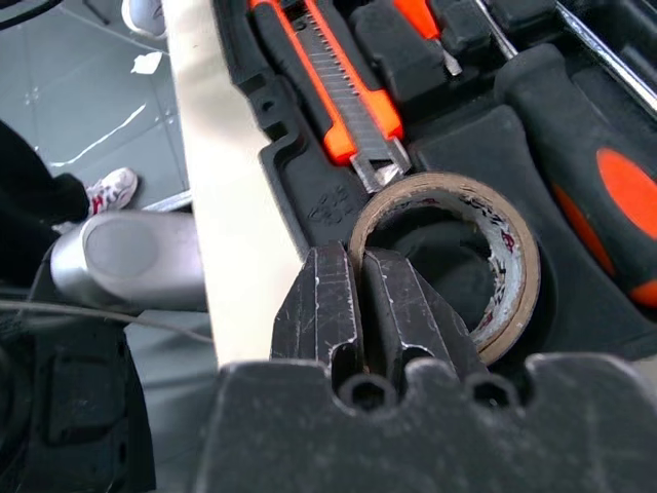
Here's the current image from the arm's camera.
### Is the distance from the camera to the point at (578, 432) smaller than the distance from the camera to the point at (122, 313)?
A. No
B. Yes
B

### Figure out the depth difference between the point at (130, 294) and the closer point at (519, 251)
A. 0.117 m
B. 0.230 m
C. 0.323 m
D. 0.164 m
B

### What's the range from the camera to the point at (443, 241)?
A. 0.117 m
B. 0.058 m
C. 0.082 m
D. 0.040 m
A

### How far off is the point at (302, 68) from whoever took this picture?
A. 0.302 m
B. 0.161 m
B

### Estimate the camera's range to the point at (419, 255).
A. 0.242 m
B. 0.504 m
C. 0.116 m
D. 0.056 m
C

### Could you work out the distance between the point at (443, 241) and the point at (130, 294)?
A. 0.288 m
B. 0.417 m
A

